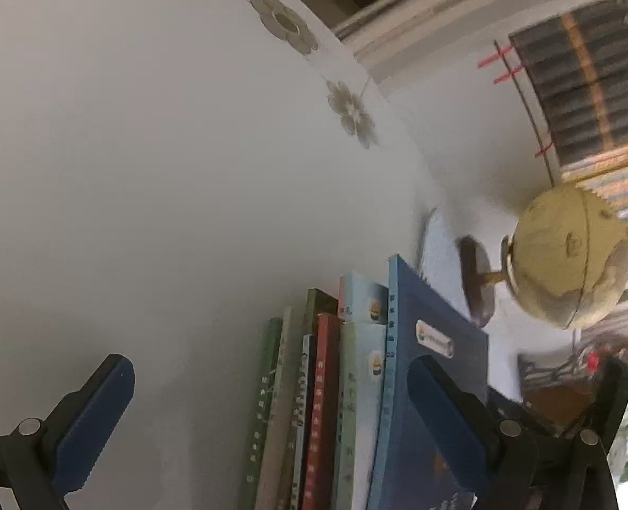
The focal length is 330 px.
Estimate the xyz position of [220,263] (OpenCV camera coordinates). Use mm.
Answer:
(-44, 4, 152)

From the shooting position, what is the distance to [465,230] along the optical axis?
18.91 inches

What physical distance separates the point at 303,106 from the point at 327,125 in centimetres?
2.6

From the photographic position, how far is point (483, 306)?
42.3 cm

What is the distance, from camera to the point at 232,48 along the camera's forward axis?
199 mm

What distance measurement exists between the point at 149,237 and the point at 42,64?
10.9 cm

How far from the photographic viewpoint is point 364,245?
248 mm

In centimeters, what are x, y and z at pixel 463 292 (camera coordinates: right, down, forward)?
(20.0, 4.7, 40.3)

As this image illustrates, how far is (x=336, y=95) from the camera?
286 mm

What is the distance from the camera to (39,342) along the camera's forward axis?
0.273 feet

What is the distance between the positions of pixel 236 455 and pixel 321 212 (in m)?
0.156

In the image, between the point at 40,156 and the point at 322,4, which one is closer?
the point at 40,156

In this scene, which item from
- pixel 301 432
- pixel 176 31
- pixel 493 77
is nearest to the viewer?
pixel 301 432

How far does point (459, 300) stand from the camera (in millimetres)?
385

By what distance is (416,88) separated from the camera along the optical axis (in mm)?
365

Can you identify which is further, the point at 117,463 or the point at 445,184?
the point at 445,184

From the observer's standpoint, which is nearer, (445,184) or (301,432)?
(301,432)

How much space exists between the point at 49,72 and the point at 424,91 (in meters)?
0.394

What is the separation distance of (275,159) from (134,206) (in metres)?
0.099

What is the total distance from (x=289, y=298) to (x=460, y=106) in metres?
0.348

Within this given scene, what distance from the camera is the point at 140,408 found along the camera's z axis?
0.105 meters

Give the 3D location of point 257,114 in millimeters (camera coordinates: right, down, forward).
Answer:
(-34, -92, 199)

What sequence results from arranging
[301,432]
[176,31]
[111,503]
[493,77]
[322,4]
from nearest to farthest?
[111,503] → [301,432] → [176,31] → [493,77] → [322,4]
